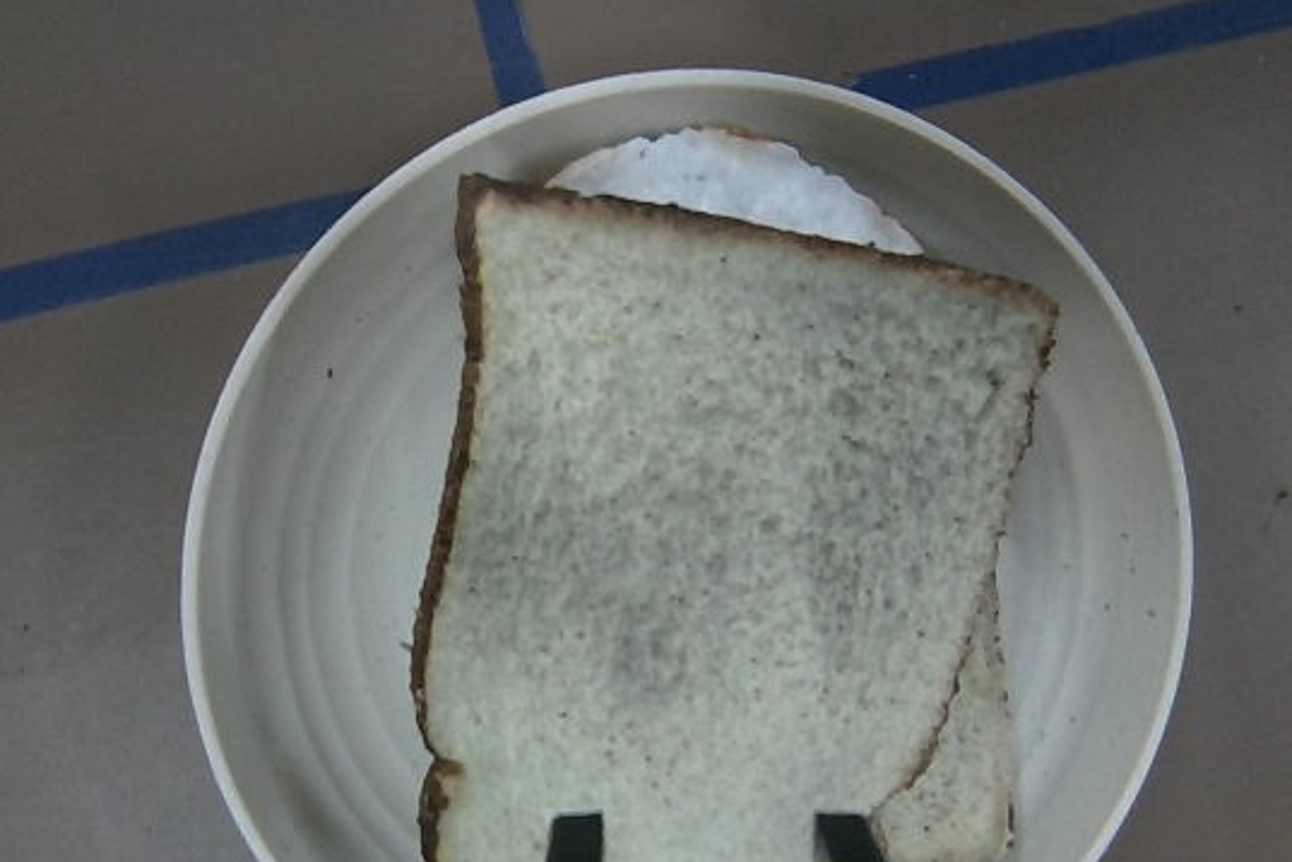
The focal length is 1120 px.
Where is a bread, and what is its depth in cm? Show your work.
Location: (742, 437)
Edge pixels: (437, 535), (965, 641)
Size in pixels = √((965 − 437)² + (641 − 535)²) = 539 px
Real size ≈ 9.9 cm
Distance = focal length × real size / size in pixels = 1120 × 9.9 / 539 = 20.6 cm
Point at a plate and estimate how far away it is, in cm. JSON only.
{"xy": [318, 480], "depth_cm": 21.9}
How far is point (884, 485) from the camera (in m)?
0.199
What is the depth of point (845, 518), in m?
0.200
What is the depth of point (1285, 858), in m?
0.269
